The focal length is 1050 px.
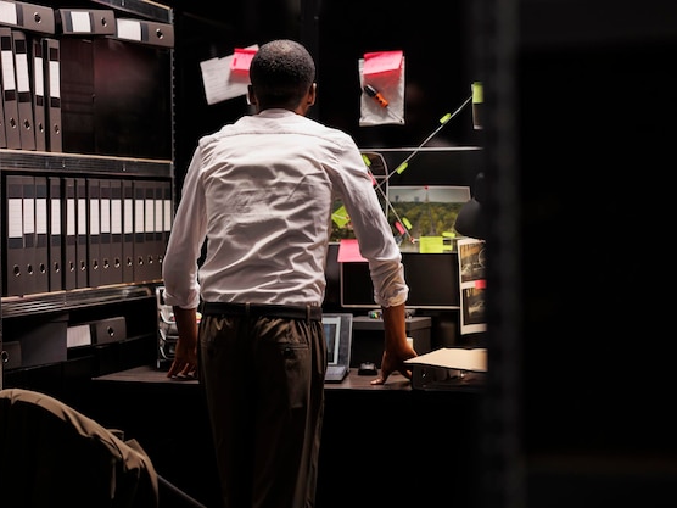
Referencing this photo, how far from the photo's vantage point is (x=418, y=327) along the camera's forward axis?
10.4ft

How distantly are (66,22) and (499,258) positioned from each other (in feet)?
8.54

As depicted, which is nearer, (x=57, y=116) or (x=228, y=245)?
(x=228, y=245)

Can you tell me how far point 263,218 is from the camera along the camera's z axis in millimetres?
2317

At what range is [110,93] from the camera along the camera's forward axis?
326cm

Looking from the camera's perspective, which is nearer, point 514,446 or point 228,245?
point 514,446

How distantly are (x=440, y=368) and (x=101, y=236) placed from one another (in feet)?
3.64

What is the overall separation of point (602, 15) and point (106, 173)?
2695 mm

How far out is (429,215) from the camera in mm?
3295

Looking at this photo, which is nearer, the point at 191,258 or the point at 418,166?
the point at 191,258

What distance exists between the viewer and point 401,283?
8.14ft

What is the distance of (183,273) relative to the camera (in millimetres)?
2528

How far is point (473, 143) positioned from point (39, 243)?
1.33 m

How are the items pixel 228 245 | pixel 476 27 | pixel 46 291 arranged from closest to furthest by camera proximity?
pixel 476 27 < pixel 228 245 < pixel 46 291

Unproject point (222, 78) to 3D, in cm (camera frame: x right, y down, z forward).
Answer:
(-39, -58, 350)

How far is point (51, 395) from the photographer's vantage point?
3.00 meters

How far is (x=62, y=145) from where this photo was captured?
3.07m

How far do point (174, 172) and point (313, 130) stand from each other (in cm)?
128

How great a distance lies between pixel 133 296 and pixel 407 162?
963 mm

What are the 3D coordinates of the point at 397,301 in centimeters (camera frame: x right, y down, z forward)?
(14, 11, 249)

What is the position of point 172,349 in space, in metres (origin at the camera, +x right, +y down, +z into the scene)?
(-0.50, 0.29, 3.17)

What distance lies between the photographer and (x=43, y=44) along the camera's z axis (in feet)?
9.64

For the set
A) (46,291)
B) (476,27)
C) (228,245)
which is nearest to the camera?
(476,27)
